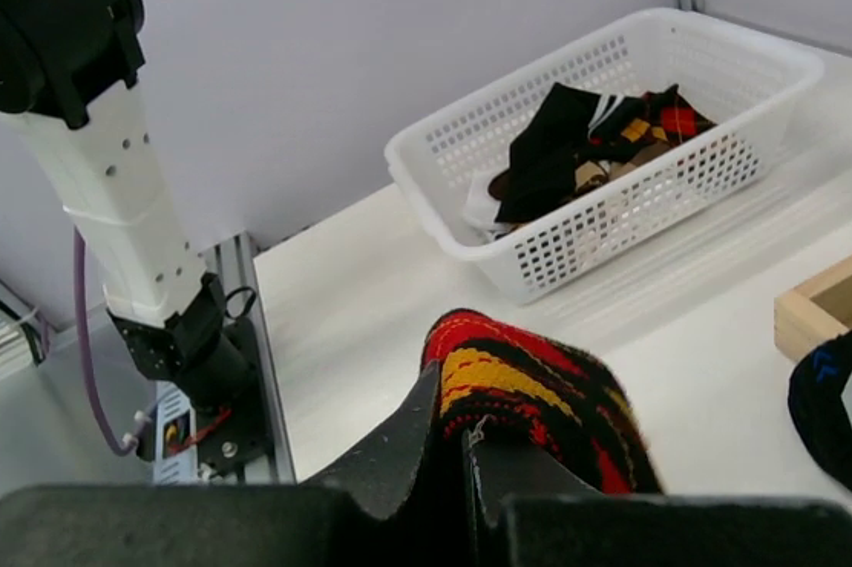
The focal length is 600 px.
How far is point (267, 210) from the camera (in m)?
0.832
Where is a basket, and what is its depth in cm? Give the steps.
Location: (590, 239)
Opposite edges: (431, 236), (788, 43)
Size in the image = sqrt((788 - 431)^2 + (236 - 43)^2) = 406 px
Physical size ≈ 35.4 cm
Distance = focal length * physical size / size in the image = 600 * 35.4 / 406 = 52.3 cm
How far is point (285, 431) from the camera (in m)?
0.537
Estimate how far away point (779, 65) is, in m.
0.515
